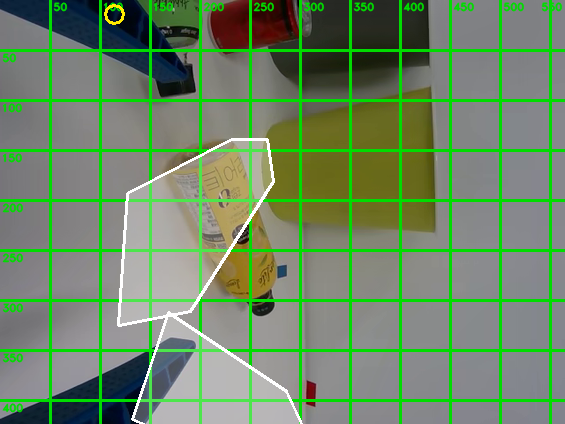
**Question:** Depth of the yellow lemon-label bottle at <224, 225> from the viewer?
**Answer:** 12.5 inches

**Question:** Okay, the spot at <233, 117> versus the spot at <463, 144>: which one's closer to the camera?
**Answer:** The spot at <233, 117>

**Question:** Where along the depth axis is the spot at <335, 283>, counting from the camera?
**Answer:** 24.8 inches

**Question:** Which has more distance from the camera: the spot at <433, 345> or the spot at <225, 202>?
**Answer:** The spot at <433, 345>

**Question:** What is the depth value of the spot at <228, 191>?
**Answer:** 12.0 inches

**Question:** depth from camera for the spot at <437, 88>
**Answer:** 21.7 inches

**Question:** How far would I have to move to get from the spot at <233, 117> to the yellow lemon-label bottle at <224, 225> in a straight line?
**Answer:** 6.7 inches

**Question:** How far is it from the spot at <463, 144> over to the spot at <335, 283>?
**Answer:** 12.4 inches

